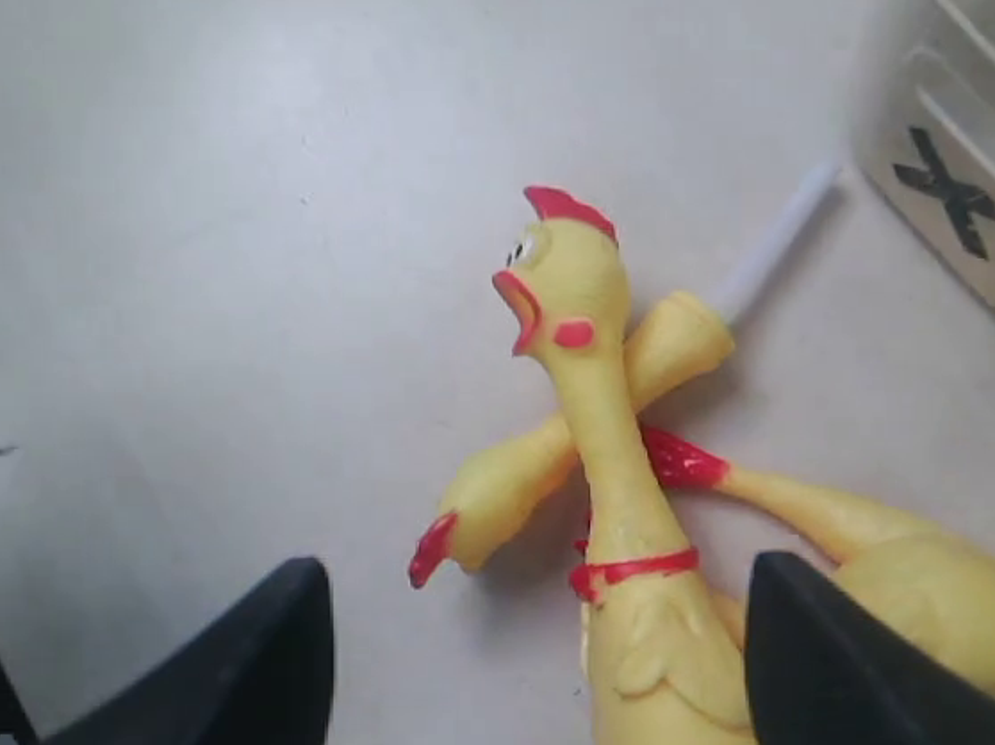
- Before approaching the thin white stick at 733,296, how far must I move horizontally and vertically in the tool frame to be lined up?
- 3.6 inches to the right, 1.2 inches down.
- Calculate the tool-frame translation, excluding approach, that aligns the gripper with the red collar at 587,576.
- 0.7 inches to the right, 4.4 inches down.
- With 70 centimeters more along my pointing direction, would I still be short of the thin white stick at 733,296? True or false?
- False.
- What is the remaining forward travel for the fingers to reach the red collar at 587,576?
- 7.3 inches.
